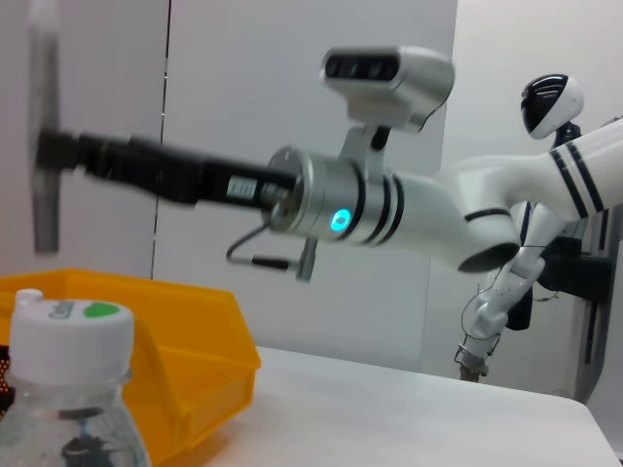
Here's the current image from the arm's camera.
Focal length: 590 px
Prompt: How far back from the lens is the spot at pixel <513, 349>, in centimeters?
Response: Close to 251.0 centimeters.

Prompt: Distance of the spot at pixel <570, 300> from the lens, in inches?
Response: 96.8 inches or so.

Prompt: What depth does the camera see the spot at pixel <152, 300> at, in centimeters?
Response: Maybe 55.7 centimeters.

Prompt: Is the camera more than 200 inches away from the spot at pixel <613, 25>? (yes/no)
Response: No

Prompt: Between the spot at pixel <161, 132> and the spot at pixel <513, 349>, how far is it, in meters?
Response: Roughly 2.075 meters.

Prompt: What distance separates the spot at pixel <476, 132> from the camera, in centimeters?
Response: Roughly 249.4 centimeters from the viewpoint.

